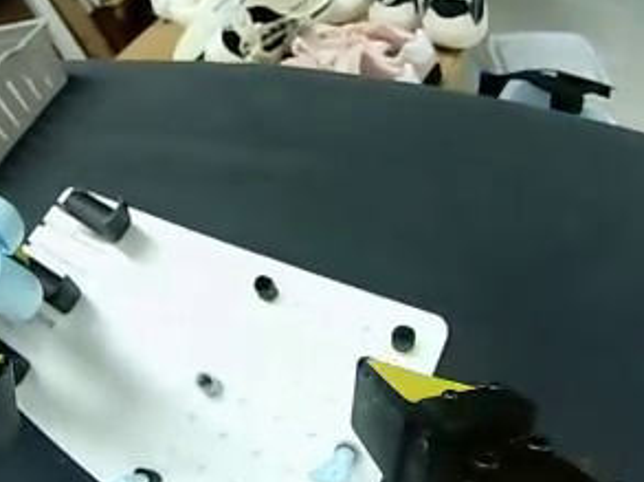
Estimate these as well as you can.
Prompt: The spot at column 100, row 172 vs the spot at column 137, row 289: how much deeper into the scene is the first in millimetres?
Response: Approx. 75 mm.

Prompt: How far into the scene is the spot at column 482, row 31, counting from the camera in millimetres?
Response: Approx. 702 mm.

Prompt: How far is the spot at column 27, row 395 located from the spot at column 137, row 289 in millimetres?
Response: Approx. 102 mm.

